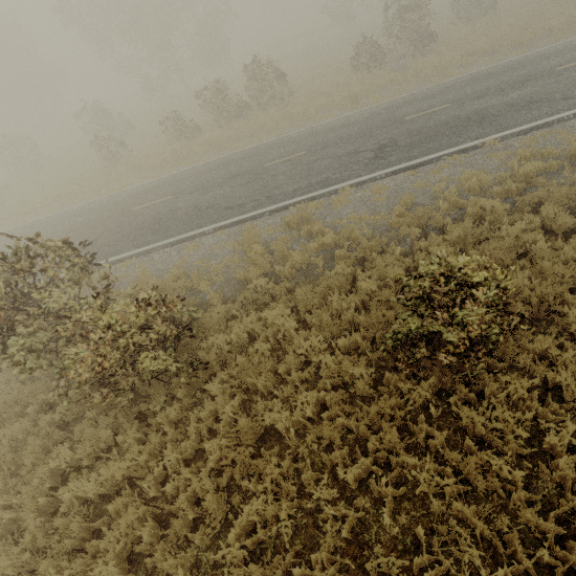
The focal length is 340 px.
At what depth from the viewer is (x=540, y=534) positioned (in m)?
3.63

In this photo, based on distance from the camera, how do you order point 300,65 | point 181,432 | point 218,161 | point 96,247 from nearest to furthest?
1. point 181,432
2. point 96,247
3. point 218,161
4. point 300,65

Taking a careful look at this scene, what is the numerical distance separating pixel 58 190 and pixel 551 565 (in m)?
25.4

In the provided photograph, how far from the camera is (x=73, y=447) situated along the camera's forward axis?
6.62 meters

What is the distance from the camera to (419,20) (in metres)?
20.3

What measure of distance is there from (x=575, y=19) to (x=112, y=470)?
88.2ft

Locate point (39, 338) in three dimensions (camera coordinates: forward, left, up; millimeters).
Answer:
(6379, 4526, -933)

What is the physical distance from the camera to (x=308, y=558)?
418 centimetres

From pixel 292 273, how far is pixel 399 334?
13.0 feet

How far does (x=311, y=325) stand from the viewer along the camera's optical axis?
22.6ft

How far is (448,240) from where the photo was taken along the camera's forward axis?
7.49 metres

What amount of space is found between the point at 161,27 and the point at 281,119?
24.8 m

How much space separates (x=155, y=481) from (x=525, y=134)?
12936 mm

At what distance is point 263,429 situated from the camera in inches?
214

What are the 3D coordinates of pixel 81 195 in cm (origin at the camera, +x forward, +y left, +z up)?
(1993, 1176, 529)

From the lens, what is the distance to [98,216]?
1523cm

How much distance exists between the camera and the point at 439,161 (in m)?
10.2

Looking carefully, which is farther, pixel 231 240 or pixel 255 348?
pixel 231 240

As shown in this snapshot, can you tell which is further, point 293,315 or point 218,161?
point 218,161

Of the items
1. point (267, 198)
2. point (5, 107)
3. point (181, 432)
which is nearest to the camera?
point (181, 432)

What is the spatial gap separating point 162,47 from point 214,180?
2480 centimetres

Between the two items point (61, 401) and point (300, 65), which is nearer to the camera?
point (61, 401)
